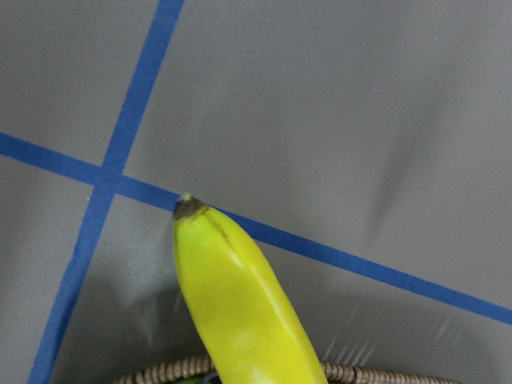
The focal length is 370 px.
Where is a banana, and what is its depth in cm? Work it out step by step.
Location: (253, 335)
Opposite edges: (192, 319), (276, 279)
Apparent span = √((276 - 192)² + (319 - 279)²) = 93 px
True span ≈ 3.7 cm
Depth = focal length · true span / apparent span = 370 · 3.7 / 93 = 14.7 cm
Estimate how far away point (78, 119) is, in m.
0.171
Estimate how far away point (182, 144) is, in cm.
18.2
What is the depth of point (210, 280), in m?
0.139
